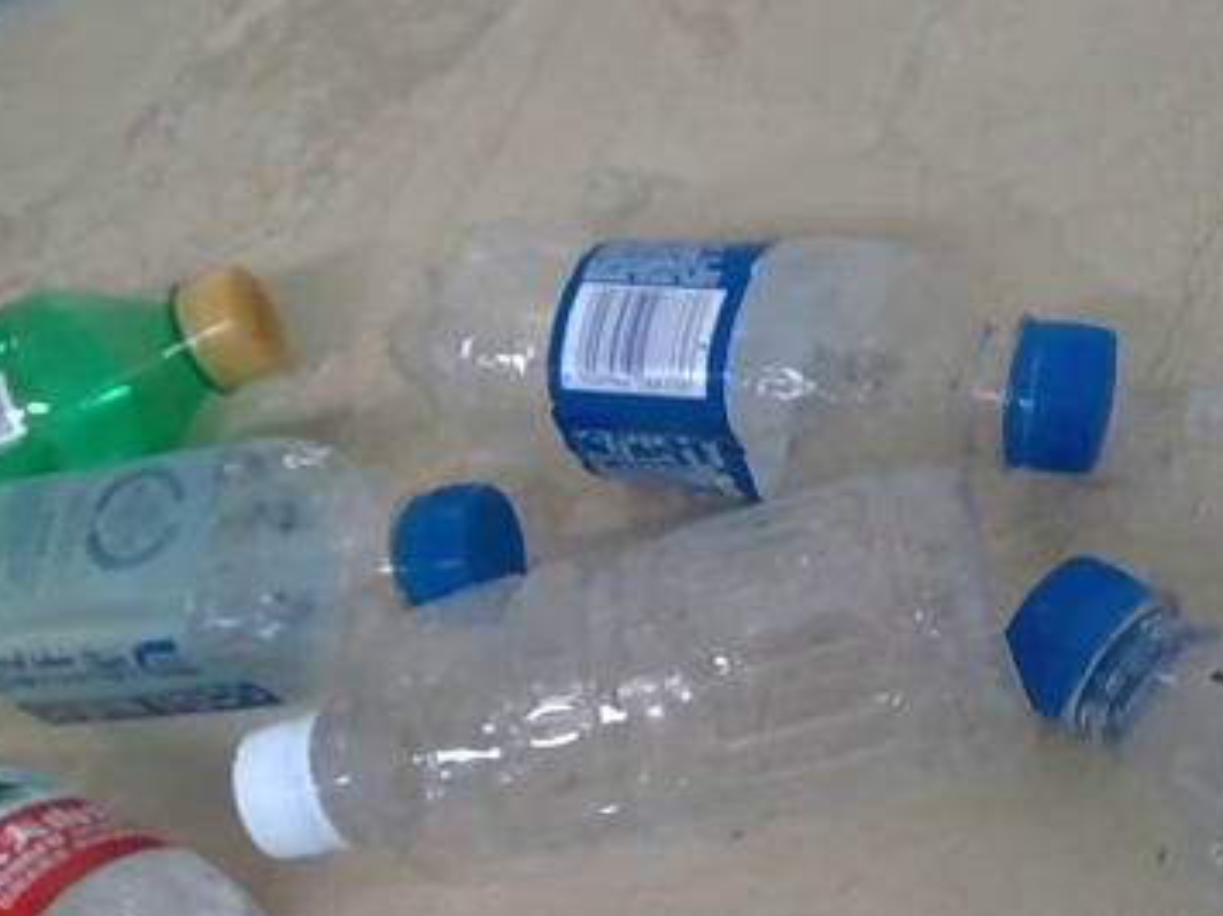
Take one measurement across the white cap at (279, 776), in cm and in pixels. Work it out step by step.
Actual size ≈ 2.8 cm
Opposite edges: (267, 727), (298, 854)
Size in the image = sqrt((298 - 267)^2 + (854 - 727)^2) = 131 px
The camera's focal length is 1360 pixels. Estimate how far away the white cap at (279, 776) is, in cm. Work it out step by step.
Distance from the camera = focal length * actual size / size in the image = 1360 * 2.8 / 131 = 29.1 cm
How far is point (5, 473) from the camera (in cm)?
36.4
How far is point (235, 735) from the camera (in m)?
0.354
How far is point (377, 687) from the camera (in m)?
0.279
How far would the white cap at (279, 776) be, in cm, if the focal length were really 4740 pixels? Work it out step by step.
Distance from the camera = focal length * actual size / size in the image = 4740 * 2.8 / 131 = 101.3 cm
